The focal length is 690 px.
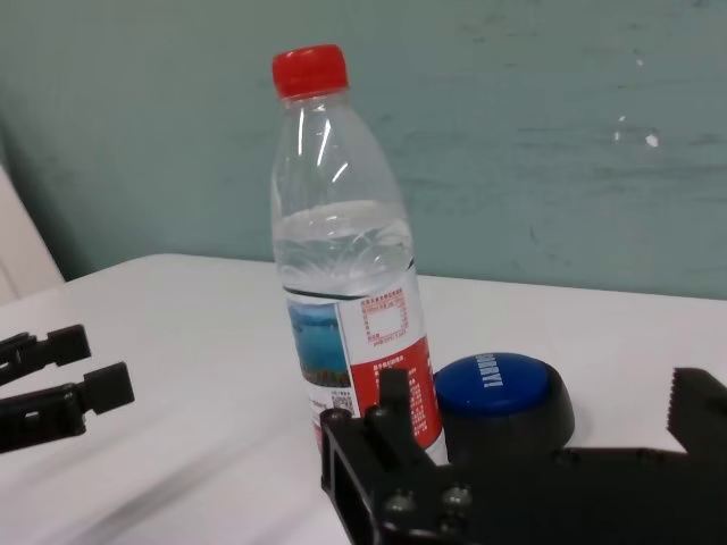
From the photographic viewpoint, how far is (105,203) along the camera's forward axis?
1077mm

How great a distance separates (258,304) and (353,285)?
0.428 metres

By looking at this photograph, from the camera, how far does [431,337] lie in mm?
555

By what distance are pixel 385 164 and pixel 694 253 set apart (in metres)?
0.325

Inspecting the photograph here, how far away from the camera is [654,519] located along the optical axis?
0.105 meters

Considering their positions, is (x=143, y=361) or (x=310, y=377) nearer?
(x=310, y=377)

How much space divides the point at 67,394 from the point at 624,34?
0.445 metres

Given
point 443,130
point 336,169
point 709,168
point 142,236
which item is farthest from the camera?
point 142,236

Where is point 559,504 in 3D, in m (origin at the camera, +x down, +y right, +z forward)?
(0.035, 0.029, 0.108)

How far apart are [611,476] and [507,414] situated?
0.838 ft

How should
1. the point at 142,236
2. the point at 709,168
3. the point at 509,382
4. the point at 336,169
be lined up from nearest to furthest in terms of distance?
the point at 336,169
the point at 509,382
the point at 709,168
the point at 142,236

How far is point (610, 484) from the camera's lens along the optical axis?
0.370 ft

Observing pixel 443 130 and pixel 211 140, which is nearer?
pixel 443 130

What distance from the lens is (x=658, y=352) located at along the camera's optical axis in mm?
467

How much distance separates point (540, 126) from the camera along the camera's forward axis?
0.575 meters

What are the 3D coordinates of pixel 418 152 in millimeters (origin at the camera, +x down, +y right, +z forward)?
(-125, 43, 663)

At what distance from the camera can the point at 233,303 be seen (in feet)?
2.398

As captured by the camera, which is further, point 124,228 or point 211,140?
point 124,228

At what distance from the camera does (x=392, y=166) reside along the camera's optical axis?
687 mm

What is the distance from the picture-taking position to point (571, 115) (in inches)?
21.85

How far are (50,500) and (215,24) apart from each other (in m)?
0.553

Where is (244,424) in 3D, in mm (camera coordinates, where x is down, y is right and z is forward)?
(97, -88, 469)

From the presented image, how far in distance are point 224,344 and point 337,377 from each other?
0.331m
